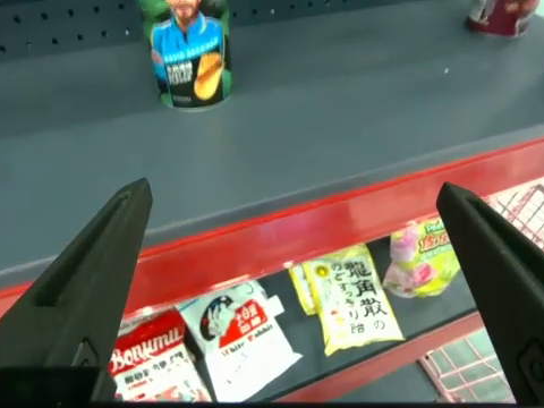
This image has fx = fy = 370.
In this image, the depth of the patterned can located at (188, 51) is roughly 28 cm.
Of the spot at pixel (187, 228) and the spot at pixel (183, 325), the shallower in depth is the spot at pixel (187, 228).
The distance between the lens and the spot at pixel (213, 180) is 26 cm.
